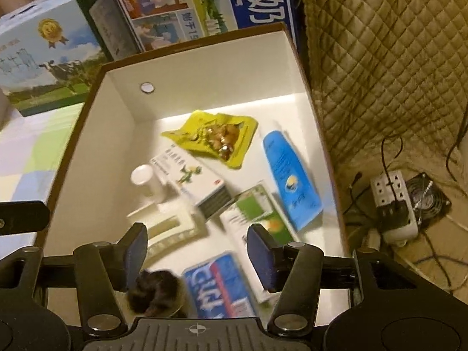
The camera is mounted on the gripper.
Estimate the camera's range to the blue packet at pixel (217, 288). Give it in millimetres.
263 millimetres
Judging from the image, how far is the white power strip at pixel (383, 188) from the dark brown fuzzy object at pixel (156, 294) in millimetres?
516 millimetres
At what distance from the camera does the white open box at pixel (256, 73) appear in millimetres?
403 millimetres
